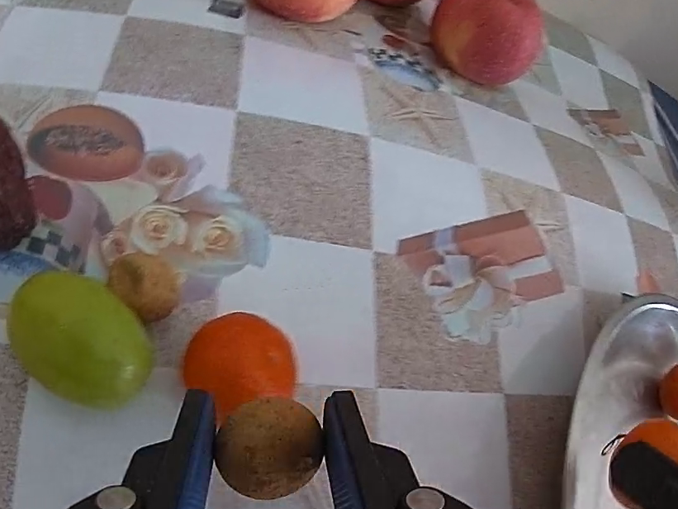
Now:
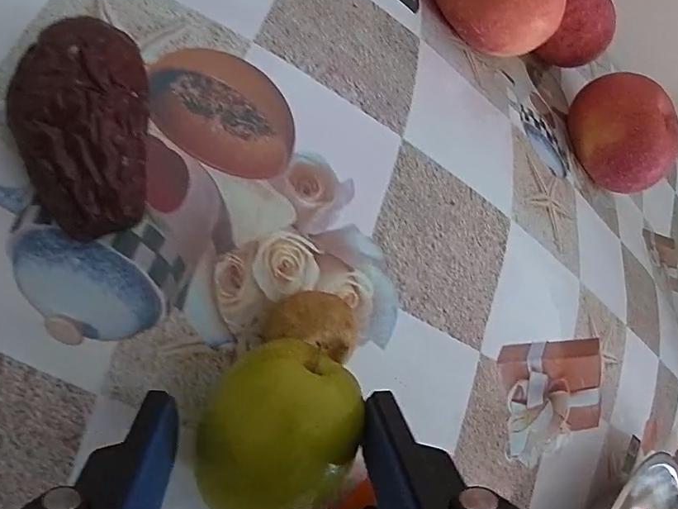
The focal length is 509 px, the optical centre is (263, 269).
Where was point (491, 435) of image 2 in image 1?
[418, 320]
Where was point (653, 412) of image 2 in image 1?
[642, 267]
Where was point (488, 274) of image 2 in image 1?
[358, 186]
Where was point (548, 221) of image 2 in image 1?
[420, 127]
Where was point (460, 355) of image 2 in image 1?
[350, 257]
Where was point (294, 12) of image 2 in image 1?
[127, 59]
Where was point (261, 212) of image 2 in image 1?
[130, 198]
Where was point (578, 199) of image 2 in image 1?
[459, 102]
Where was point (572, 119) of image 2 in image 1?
[435, 41]
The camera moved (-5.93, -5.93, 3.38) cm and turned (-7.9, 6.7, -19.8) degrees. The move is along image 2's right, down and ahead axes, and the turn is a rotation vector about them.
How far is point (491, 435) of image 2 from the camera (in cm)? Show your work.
Match in image 1: (418, 320)
Lens distortion: too large to triangulate
Estimated depth ≈ 18.8 cm
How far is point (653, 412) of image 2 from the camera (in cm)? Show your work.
Match in image 1: (642, 267)
Lens distortion: too large to triangulate
Estimated depth ≈ 26.5 cm
